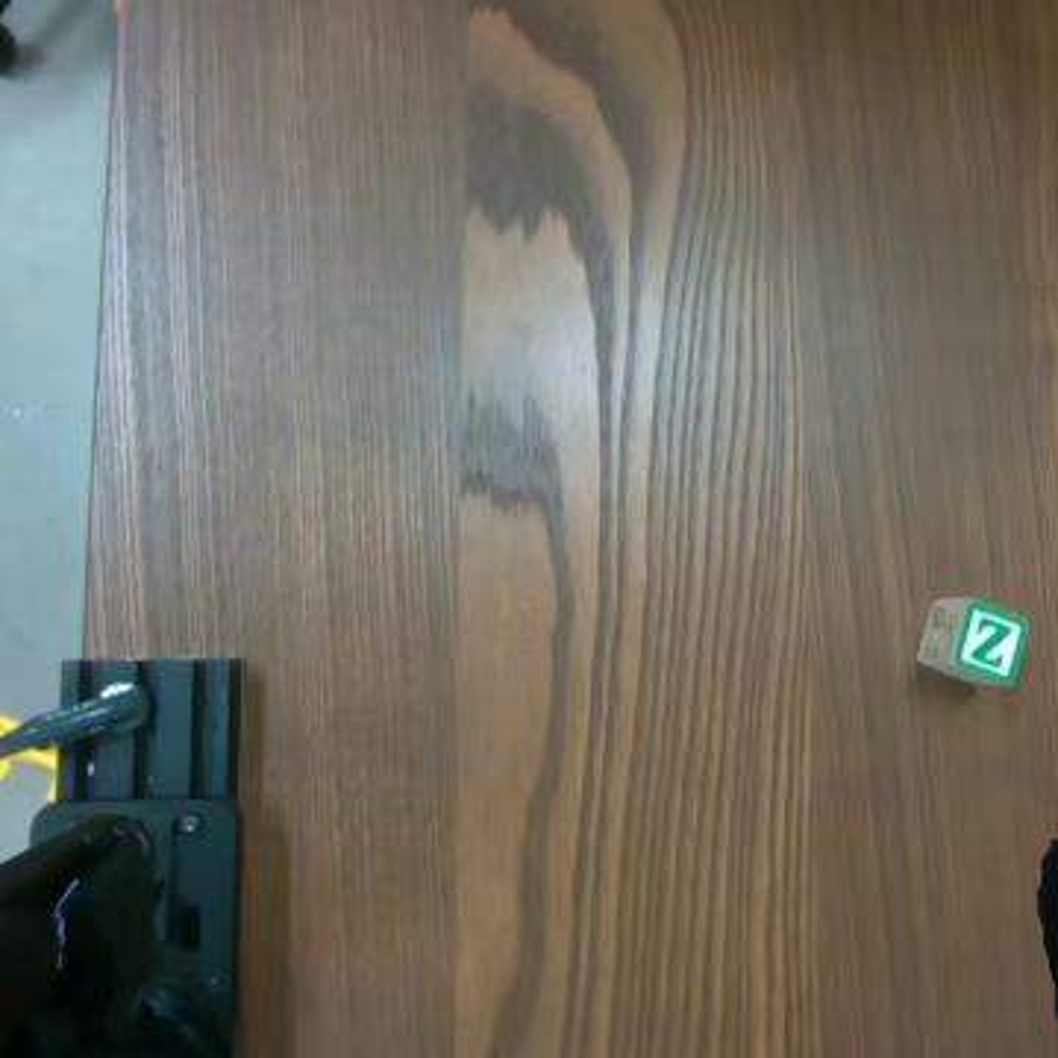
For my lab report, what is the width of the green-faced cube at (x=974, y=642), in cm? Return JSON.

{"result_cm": 4.0}

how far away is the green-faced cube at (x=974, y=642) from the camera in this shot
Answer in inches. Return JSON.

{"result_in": 15.7}

